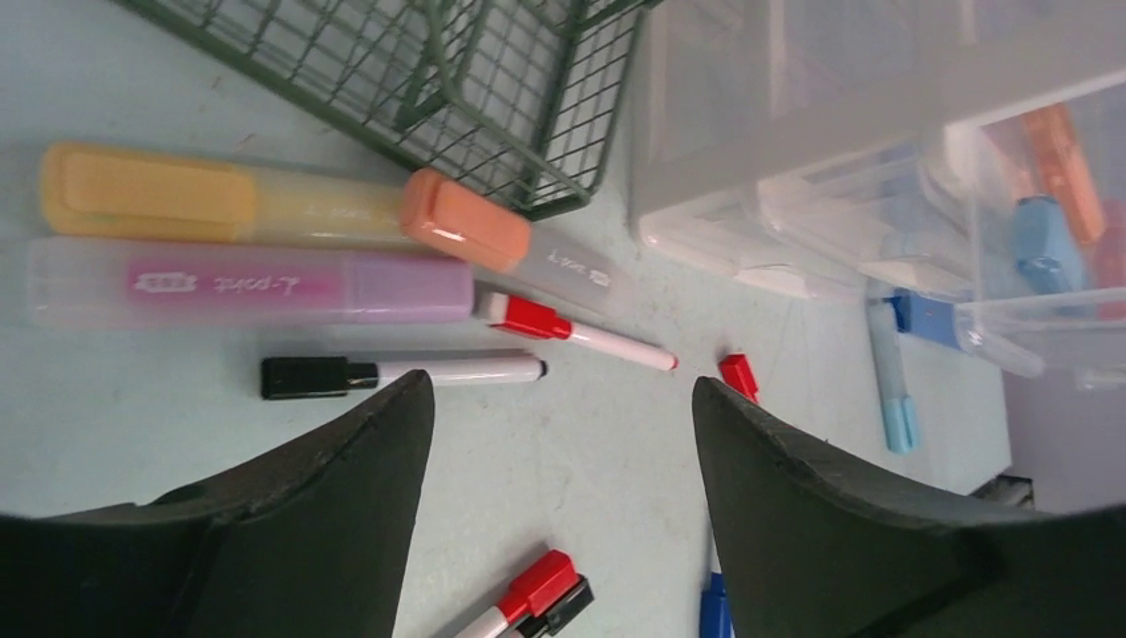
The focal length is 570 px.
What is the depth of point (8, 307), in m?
0.140
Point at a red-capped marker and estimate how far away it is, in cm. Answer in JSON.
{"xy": [518, 315], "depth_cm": 22.1}
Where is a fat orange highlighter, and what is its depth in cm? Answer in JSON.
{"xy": [466, 226], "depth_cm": 18.6}
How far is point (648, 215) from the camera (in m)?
0.273
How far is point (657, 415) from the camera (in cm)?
28.3
